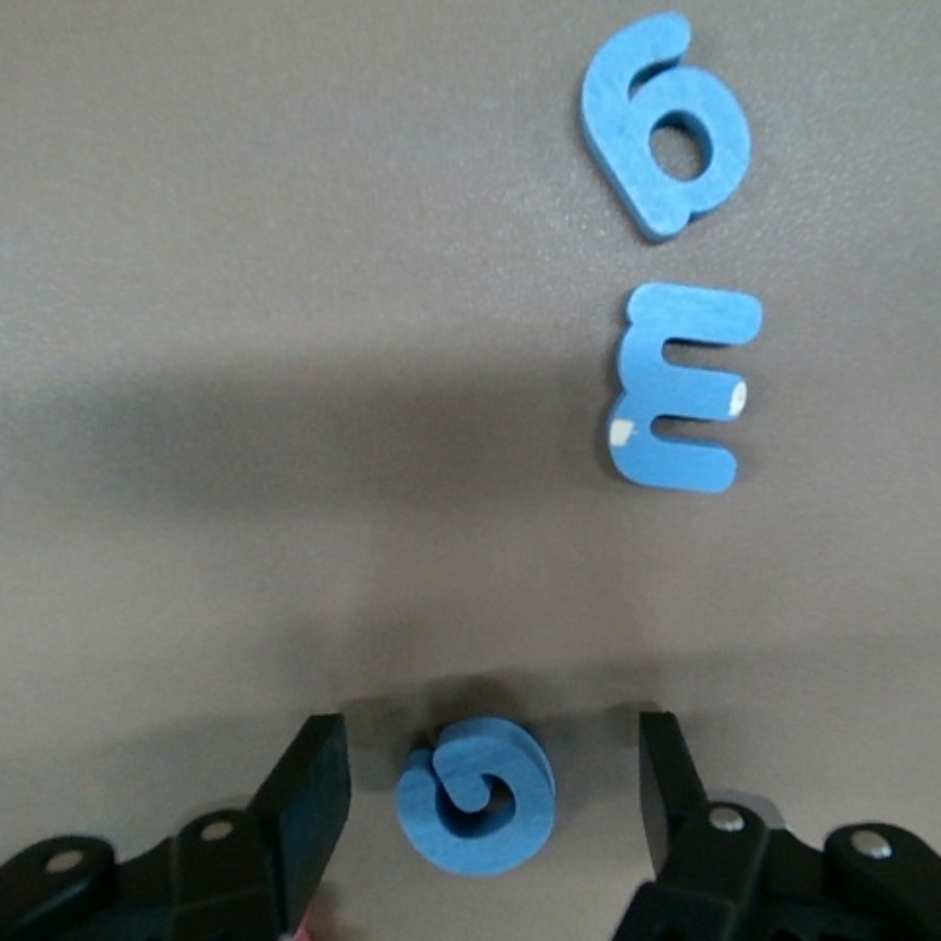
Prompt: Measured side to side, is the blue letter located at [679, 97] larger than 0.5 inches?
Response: Yes

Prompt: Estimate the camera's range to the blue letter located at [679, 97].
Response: I'd say 12.7 centimeters.

